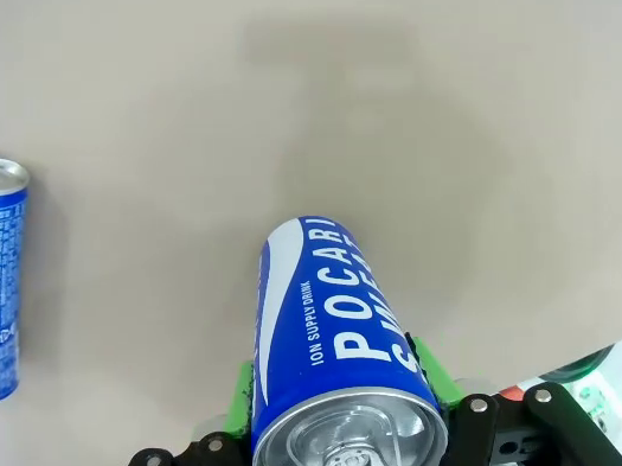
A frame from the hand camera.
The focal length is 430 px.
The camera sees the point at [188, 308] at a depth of 0.226 m.
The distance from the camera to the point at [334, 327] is 0.114 m.
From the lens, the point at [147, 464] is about 0.095 m away.
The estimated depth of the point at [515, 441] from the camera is 0.093 m.
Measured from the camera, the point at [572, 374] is 0.402 m away.
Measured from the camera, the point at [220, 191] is 0.205 m away.
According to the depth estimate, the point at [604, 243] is 0.236 m from the camera.
